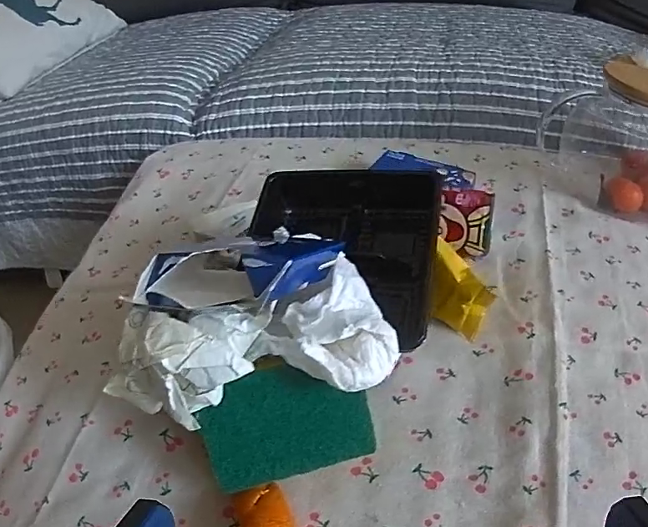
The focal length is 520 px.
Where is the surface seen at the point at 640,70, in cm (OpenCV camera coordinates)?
(28.7, -19.9, 40.0)

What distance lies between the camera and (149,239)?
1.534ft

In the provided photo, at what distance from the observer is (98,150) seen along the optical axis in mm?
667

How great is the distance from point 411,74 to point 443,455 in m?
0.458

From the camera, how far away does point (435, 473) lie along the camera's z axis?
25.9 cm

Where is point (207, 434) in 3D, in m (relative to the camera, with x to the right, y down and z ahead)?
(-0.059, 0.082, 0.241)

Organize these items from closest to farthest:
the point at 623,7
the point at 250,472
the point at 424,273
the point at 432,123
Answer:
the point at 250,472, the point at 424,273, the point at 432,123, the point at 623,7

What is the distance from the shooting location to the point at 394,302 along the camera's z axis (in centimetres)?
26.3

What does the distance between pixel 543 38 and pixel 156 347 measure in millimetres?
730

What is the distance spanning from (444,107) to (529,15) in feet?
1.442

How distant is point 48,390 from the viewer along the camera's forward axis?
1.120ft

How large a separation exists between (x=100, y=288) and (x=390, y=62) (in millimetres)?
424

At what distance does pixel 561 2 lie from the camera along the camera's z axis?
0.857 metres

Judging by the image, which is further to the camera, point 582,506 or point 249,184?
point 249,184

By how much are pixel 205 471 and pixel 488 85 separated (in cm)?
49.1

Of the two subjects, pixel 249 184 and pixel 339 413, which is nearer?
pixel 339 413

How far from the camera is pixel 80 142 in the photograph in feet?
2.196

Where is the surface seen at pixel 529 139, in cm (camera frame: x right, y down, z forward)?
(21.9, -14.4, 52.4)

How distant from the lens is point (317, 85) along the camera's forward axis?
1.968ft

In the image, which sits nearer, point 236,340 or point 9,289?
point 236,340

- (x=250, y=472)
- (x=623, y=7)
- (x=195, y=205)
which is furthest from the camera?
(x=623, y=7)

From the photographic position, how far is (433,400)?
29.8cm

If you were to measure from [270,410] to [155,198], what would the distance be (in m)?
0.345
